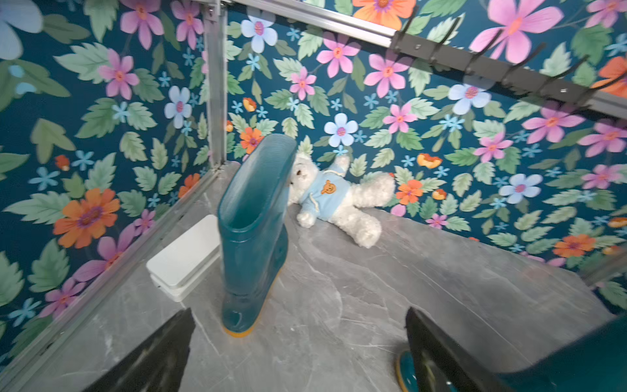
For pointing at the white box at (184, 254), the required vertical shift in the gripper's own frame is down.
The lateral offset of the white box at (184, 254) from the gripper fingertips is 20.8 cm to the left.
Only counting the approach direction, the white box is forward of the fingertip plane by 23.9 cm.
